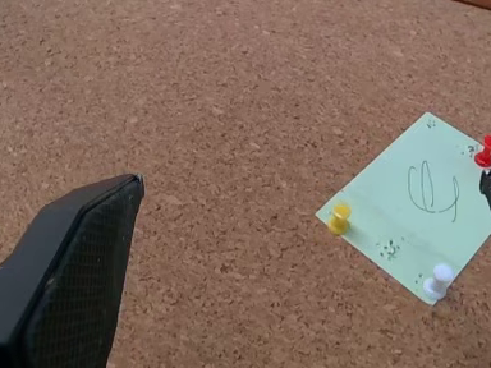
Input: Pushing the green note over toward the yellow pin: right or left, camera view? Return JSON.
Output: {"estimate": "left"}
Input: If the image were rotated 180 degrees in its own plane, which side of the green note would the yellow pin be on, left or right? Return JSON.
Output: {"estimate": "right"}
